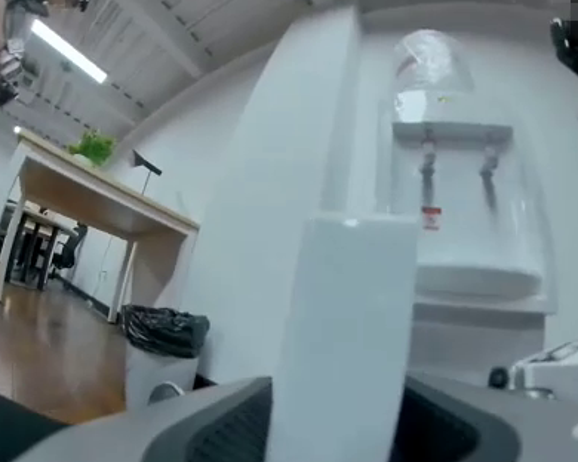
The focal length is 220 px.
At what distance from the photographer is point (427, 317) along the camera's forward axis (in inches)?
11.04

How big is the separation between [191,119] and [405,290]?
2.429 m

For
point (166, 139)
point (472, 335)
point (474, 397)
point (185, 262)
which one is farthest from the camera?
point (166, 139)

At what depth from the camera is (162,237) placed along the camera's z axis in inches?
54.06

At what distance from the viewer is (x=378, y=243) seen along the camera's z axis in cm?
9.5

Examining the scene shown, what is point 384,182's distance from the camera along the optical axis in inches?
14.35

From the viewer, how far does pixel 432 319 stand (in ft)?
0.912

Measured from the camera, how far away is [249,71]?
184.4 centimetres

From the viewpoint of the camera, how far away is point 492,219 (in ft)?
0.930

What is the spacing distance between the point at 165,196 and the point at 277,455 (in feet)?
6.326

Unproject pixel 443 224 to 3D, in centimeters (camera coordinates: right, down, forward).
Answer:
(25.3, -1.8, 32.0)

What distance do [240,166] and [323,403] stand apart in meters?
0.912

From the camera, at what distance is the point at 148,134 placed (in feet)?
8.526

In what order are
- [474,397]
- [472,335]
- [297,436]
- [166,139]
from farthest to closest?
[166,139] > [472,335] > [297,436] > [474,397]

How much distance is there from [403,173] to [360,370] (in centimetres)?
38.9

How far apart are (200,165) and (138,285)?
93.9cm

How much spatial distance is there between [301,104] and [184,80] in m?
2.303

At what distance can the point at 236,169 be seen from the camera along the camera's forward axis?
0.907 m

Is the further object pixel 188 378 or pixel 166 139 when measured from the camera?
pixel 166 139

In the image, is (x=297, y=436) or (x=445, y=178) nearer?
(x=297, y=436)

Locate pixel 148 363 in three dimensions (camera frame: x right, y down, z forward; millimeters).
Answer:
(-351, 307, 444)

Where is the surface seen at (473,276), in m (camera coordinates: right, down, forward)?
(0.236, 0.051, 0.226)

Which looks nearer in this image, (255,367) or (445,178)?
(445,178)
